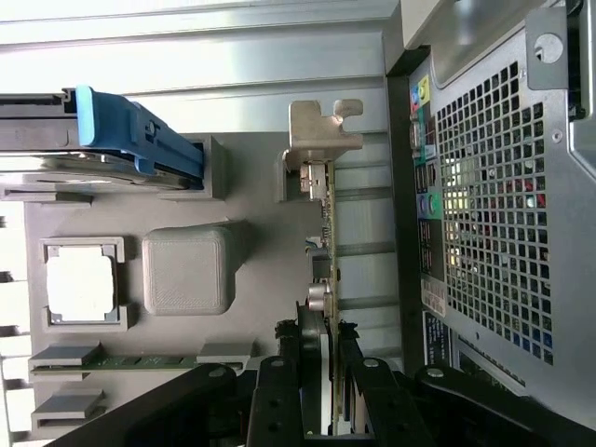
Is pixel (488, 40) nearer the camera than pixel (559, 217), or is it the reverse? Pixel (559, 217)
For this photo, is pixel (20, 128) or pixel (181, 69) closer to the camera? Pixel (20, 128)
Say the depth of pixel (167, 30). Approx. 0.256 m
